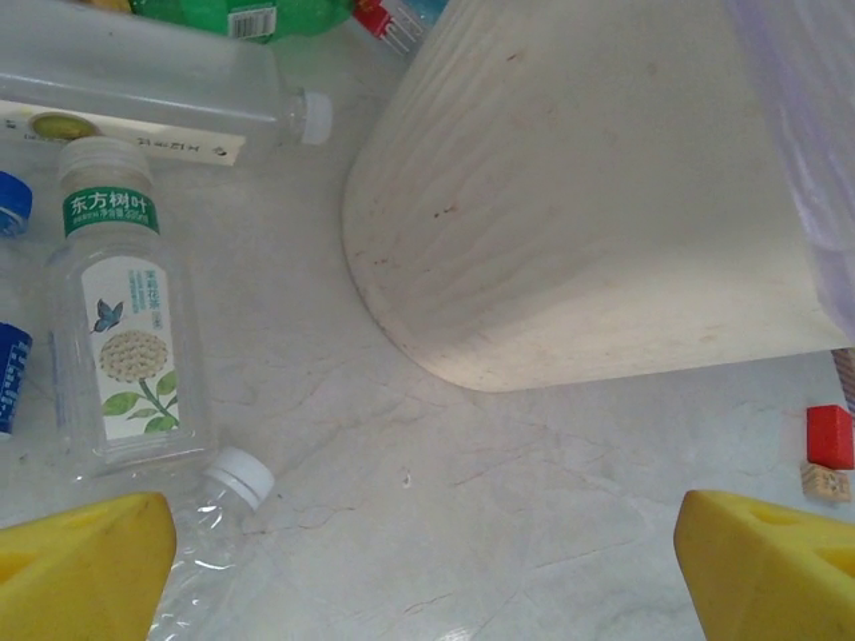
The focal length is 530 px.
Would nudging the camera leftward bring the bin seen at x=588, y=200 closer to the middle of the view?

no

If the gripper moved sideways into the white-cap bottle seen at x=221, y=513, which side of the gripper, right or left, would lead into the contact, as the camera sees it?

left

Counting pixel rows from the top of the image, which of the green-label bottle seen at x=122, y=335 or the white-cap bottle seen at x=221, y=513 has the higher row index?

the white-cap bottle

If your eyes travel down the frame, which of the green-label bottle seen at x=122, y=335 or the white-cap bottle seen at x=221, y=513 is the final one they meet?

the white-cap bottle

